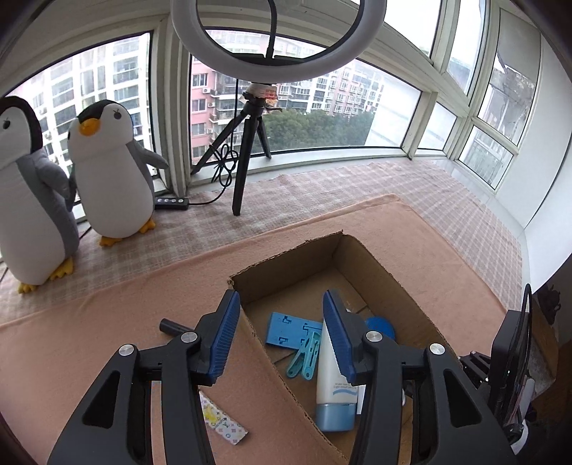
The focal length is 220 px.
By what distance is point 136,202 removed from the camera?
26.4 centimetres

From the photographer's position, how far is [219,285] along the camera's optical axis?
265 mm

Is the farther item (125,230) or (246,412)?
(125,230)

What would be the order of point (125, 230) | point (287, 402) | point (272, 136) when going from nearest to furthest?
point (287, 402)
point (125, 230)
point (272, 136)

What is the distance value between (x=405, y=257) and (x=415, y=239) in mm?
75

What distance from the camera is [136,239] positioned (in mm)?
292

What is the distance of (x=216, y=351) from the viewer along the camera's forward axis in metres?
0.072

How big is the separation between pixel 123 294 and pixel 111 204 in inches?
4.86

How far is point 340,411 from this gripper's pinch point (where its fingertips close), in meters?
0.134

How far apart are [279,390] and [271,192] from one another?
342mm

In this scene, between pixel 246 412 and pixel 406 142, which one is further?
pixel 406 142

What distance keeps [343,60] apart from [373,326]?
1.142 ft

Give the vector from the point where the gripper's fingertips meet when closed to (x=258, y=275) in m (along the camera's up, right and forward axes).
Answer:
(-0.004, -0.024, 0.098)

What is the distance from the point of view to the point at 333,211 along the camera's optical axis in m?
0.406

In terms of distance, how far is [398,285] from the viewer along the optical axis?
0.228 metres

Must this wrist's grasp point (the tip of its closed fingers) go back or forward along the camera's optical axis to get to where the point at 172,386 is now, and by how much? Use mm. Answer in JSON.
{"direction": "back", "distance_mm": 81}

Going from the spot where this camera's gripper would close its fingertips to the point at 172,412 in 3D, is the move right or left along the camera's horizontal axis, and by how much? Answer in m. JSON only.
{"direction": "left", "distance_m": 0.030}

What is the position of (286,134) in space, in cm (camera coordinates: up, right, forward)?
(25.0, 1.1, 49.0)

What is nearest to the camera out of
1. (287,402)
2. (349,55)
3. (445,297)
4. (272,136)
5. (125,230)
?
(287,402)

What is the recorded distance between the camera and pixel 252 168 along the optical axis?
453mm

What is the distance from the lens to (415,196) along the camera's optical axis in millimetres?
537

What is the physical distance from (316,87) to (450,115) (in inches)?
42.86

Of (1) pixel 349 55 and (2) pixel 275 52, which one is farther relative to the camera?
(2) pixel 275 52

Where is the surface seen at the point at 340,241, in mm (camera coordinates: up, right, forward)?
(-4, 76, 280)

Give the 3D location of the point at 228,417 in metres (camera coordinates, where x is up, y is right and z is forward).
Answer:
(-0.170, -0.051, 0.153)

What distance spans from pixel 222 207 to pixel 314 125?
0.333 metres

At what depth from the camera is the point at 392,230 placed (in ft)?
1.309
